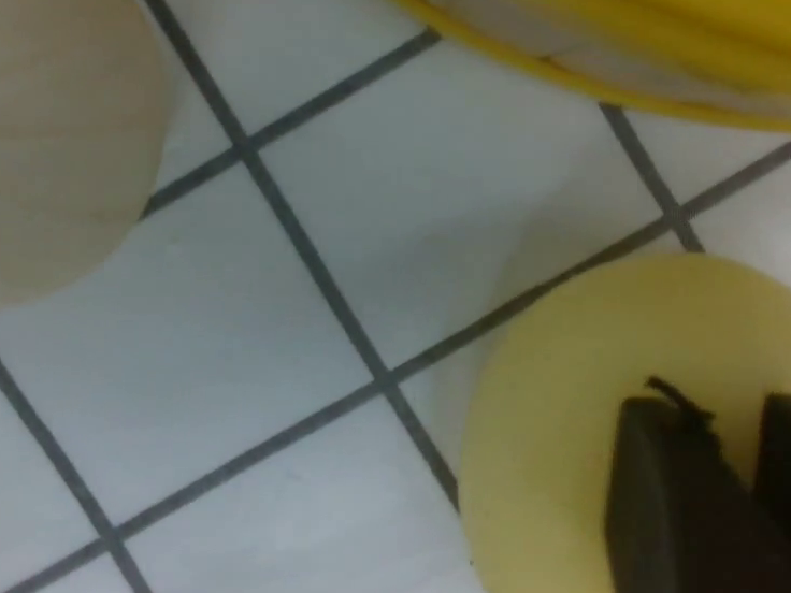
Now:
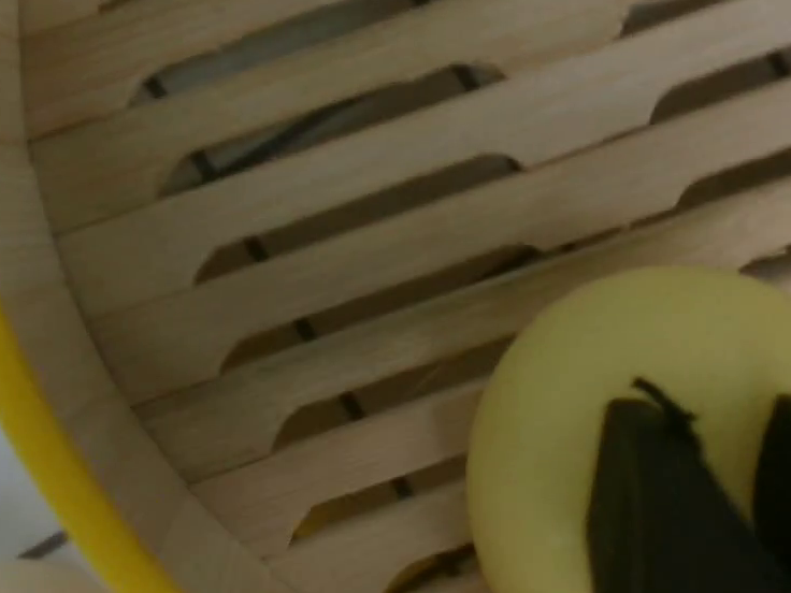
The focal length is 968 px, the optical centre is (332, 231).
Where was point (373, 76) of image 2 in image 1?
out of view
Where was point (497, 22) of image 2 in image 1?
out of view
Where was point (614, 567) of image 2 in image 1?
on the gripper
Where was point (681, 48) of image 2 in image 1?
out of view
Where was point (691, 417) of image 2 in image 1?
on the gripper
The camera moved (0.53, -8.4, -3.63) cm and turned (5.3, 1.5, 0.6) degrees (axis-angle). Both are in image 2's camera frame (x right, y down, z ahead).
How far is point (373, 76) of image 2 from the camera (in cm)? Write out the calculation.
Same point in image 1: out of view, so can't triangulate
Depth ≈ 14.9 cm
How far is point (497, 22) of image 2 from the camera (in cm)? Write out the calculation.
Same point in image 1: out of view, so can't triangulate
Depth ≈ 14.8 cm
